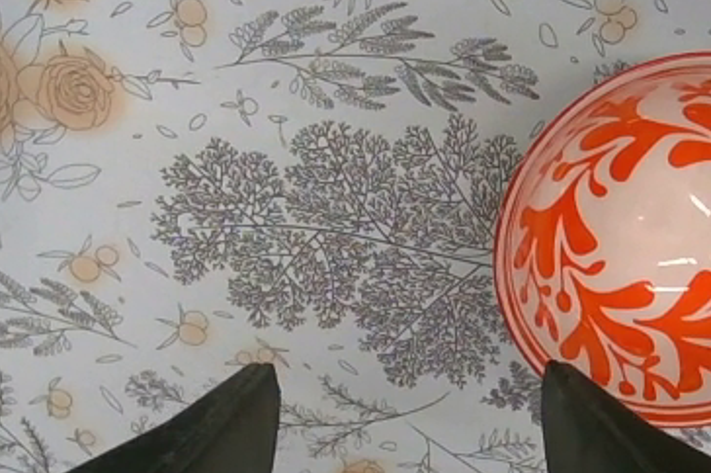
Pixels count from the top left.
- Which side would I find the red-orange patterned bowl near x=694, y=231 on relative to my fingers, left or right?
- right
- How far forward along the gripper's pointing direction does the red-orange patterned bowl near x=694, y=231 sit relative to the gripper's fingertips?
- 4.0in
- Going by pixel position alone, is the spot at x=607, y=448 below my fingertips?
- yes
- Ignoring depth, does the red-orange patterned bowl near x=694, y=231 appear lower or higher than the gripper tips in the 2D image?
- higher
